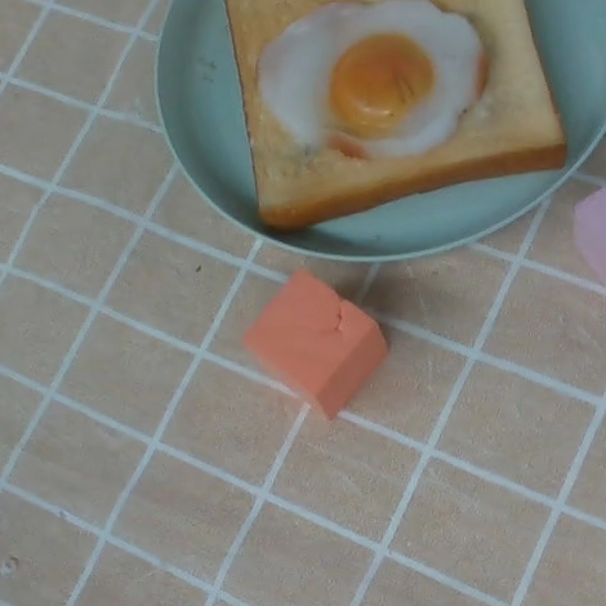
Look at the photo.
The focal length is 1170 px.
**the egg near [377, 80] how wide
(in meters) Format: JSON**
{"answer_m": 0.086}

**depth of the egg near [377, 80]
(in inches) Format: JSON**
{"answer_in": 17.2}

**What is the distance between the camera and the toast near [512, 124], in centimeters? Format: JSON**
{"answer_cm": 42.9}

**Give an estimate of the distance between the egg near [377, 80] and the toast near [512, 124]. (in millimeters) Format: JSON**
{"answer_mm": 53}

